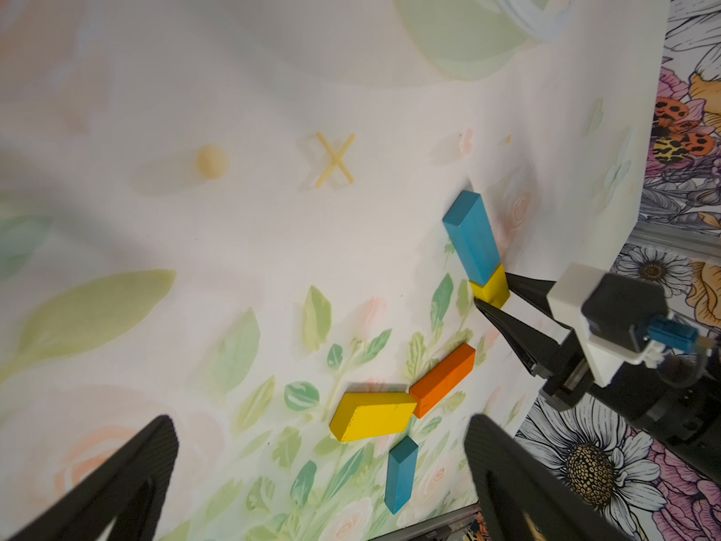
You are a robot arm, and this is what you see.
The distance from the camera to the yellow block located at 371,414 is 231 millimeters.
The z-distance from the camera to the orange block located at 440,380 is 286 millimeters.
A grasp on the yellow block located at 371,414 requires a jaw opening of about 35 millimeters.
